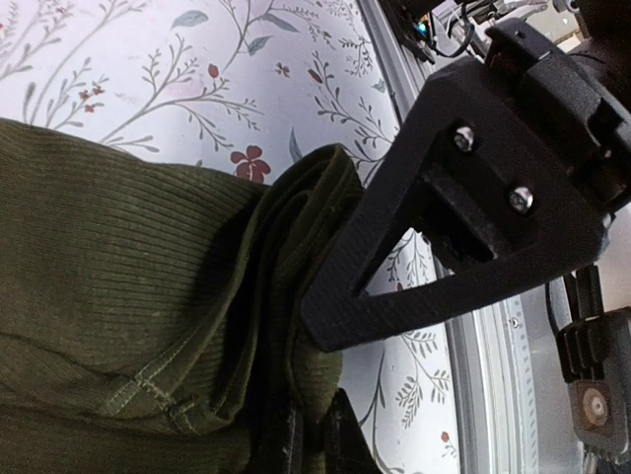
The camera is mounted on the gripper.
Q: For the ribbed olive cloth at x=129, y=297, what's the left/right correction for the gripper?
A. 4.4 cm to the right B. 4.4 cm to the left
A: B.
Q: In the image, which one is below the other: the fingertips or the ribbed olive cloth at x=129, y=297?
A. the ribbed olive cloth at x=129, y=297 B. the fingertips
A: B.
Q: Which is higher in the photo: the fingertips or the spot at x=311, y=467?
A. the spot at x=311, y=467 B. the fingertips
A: B.
